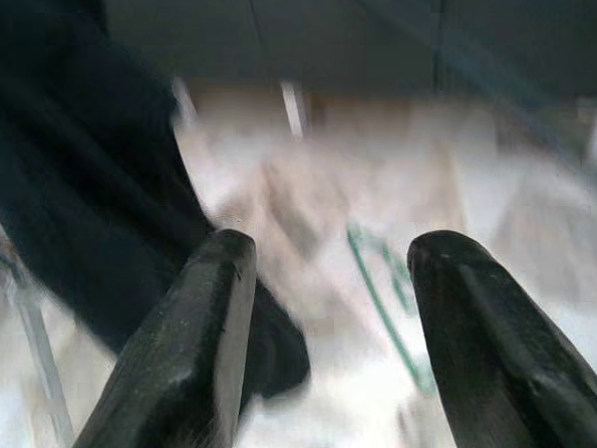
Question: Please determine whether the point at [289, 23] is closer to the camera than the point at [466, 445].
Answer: no

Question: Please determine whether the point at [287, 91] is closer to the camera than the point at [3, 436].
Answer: no

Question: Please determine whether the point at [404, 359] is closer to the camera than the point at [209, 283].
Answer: no

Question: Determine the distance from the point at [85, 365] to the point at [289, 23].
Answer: Around 80.9 centimetres.

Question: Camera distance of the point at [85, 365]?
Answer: Approximately 84.8 centimetres.

